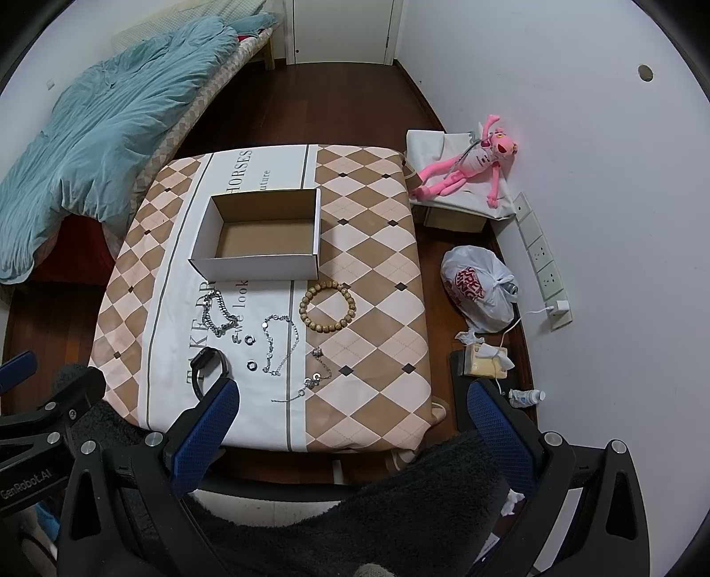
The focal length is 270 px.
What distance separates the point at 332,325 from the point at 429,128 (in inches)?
59.24

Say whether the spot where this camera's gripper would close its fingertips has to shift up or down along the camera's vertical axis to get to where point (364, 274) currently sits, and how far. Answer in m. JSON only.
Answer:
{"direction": "up", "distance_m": 0.077}

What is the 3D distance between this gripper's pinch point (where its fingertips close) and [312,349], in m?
0.239

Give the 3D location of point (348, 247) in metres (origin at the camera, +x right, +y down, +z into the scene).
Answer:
(-0.008, -0.085, 0.424)

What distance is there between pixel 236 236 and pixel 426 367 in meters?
0.361

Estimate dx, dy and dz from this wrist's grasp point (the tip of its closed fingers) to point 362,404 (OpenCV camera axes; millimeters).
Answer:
(11, 95, 208)

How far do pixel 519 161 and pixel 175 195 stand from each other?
0.977 meters

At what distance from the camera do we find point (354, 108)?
1.356 meters

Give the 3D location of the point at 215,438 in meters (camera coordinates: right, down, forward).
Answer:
(-0.049, 0.049, 0.081)

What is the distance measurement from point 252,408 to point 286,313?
0.140 m

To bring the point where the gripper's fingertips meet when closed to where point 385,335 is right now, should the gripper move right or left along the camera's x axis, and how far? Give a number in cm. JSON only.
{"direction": "right", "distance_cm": 4.3}

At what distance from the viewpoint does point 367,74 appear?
162.0 cm

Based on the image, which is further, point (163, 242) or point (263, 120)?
point (263, 120)

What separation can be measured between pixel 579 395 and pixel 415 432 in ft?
1.805

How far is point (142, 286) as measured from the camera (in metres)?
0.372

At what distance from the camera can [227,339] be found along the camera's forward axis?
356 millimetres

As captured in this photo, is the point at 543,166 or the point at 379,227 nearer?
the point at 379,227

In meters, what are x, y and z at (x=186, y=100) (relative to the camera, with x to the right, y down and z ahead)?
(-0.532, -0.646, 0.571)

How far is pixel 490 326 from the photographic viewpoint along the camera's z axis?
80.1 cm

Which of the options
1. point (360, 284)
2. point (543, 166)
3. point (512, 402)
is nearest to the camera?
point (360, 284)

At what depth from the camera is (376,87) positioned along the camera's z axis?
151.5cm

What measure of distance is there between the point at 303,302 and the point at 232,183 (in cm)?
30.5

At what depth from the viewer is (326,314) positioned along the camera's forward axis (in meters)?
0.380

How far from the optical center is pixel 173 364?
33.2cm

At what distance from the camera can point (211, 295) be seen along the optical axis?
14.85 inches

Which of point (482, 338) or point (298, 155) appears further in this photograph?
point (482, 338)

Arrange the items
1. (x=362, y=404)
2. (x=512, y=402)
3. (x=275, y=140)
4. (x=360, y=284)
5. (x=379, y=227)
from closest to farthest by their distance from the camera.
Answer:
1. (x=362, y=404)
2. (x=360, y=284)
3. (x=379, y=227)
4. (x=512, y=402)
5. (x=275, y=140)
